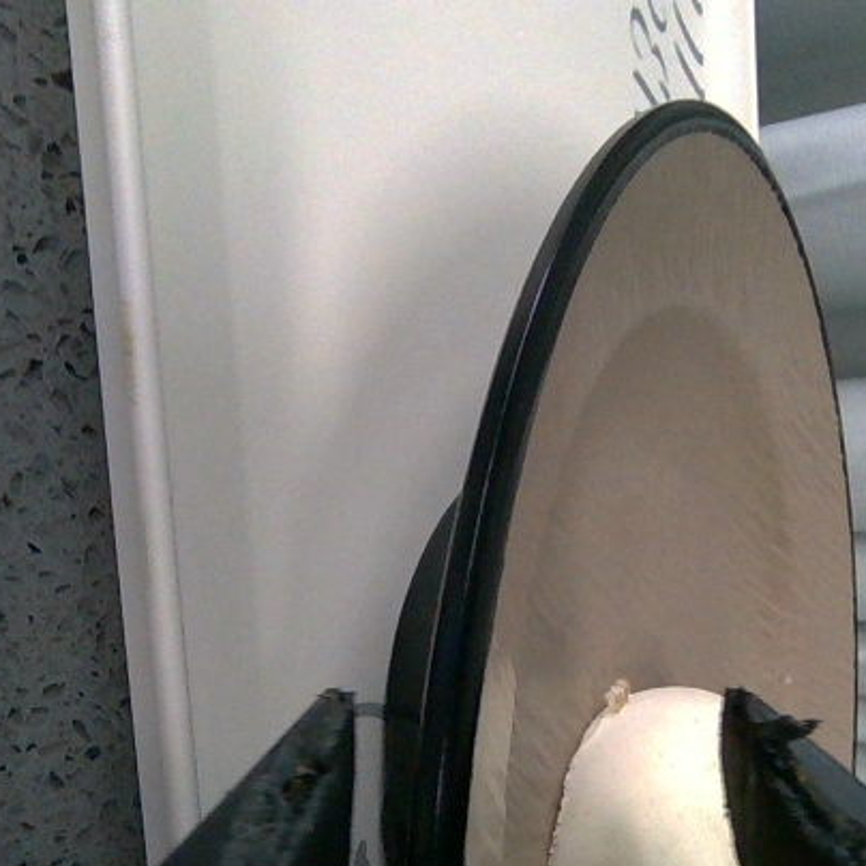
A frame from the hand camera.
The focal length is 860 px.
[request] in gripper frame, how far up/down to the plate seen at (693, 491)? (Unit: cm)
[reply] 2.4 cm down
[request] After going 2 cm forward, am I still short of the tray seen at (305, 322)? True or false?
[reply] true
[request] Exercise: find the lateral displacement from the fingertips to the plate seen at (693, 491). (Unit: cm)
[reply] 4.8 cm to the right
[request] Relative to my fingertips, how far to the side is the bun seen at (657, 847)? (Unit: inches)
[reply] 0.9 in to the right
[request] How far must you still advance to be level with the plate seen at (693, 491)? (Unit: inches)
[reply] 4.0 in
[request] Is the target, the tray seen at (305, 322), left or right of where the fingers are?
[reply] left
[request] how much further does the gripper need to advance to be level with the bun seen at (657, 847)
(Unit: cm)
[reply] 1.5 cm
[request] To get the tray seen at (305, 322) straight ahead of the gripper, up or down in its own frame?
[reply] up
